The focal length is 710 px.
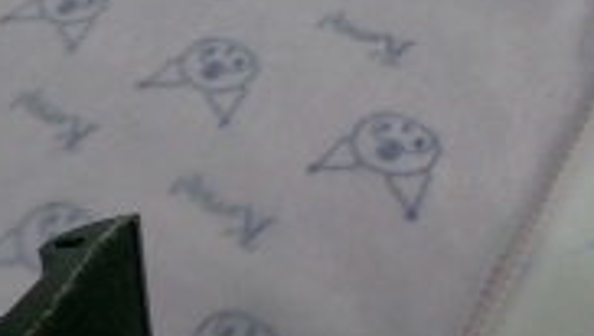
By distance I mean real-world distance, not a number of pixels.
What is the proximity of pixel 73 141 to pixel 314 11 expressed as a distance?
0.07 metres

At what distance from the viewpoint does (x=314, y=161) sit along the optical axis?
171 mm

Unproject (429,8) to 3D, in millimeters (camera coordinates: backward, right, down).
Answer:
(-196, 36, -43)

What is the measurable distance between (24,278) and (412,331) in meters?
0.09

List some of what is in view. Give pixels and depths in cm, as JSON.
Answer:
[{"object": "hem", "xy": [478, 327], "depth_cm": 14.2}]

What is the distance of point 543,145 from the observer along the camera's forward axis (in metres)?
0.17

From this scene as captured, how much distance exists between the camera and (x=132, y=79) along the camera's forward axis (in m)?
0.19

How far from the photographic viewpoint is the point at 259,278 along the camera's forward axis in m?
0.15

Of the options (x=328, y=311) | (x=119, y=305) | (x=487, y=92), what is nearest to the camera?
(x=119, y=305)

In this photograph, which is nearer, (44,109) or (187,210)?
(187,210)

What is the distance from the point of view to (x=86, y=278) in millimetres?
85

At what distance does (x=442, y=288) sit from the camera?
148 mm

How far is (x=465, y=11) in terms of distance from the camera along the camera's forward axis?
0.635 ft

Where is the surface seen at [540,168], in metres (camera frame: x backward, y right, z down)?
(-0.162, 0.056, 0.000)

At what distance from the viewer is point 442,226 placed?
0.16 m

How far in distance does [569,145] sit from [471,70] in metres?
0.03

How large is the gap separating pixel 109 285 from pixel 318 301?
67 mm
